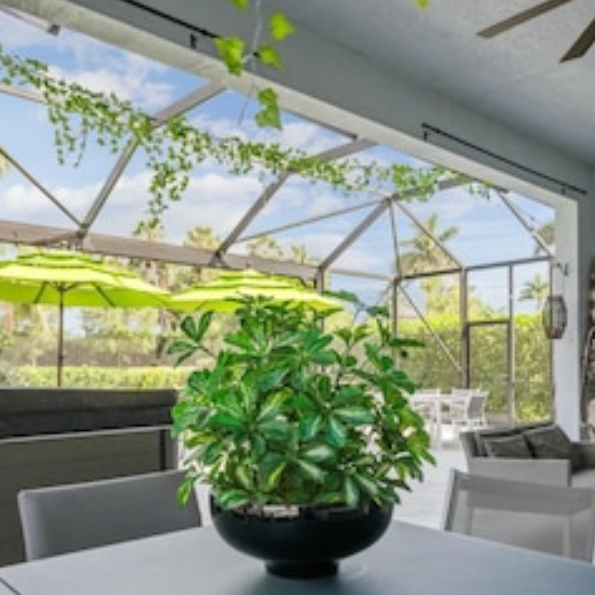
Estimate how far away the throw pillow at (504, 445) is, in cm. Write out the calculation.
Opposite edges: (482, 445), (529, 446)
True size ≈ 29.3 cm
Apparent size = √((529 − 482)² + (446 − 445)²) = 47 px
Focal length ≈ 650 px
Depth = focal length × true size ÷ apparent size = 650 × 29.3 ÷ 47 = 405.2 cm
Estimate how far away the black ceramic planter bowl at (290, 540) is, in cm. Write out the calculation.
Opposite edges: (211, 520), (391, 521)
True size ≈ 33.9 cm
Apparent size = √((391 − 211)² + (521 − 520)²) = 180 px
Depth = focal length × true size ÷ apparent size = 650 × 33.9 ÷ 180 = 122.4 cm
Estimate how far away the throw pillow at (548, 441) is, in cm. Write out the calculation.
Opposite edges: (526, 441), (571, 442)
True size ≈ 30.7 cm
Apparent size = √((571 − 526)² + (442 − 441)²) = 45 px
Depth = focal length × true size ÷ apparent size = 650 × 30.7 ÷ 45 = 443.4 cm
